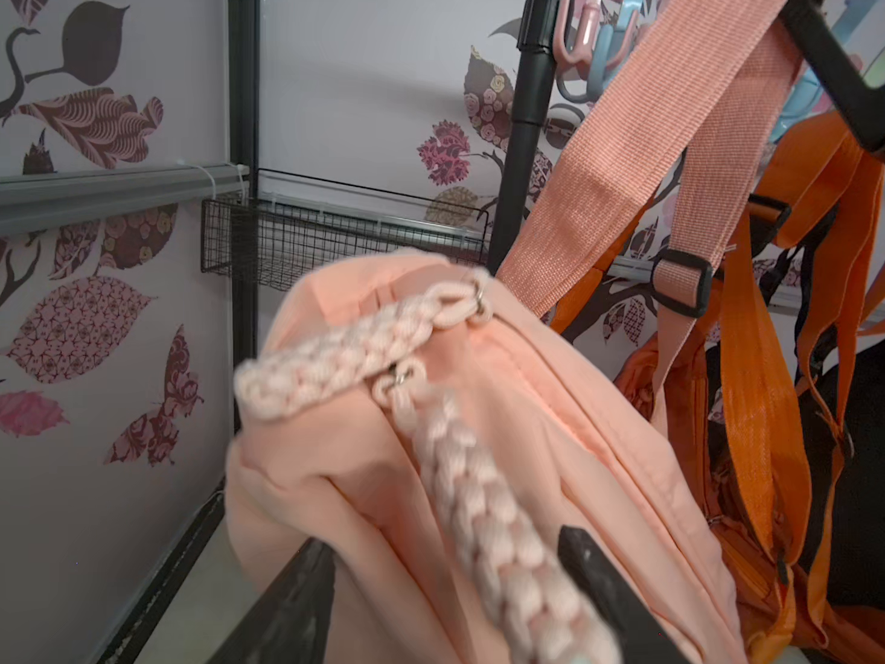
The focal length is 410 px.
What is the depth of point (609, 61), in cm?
28.1
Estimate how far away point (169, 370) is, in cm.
51.5
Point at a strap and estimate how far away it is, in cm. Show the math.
Position in the image: (662, 95)
Endpoints: (601, 102), (677, 156)
Span in pixels = sqrt((677 - 601)**2 + (156 - 102)**2) = 93 px
Real span ~ 4.1 cm
Distance = focal length * real span / span in pixels = 410 * 4.1 / 93 = 18.1 cm
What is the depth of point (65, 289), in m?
0.349
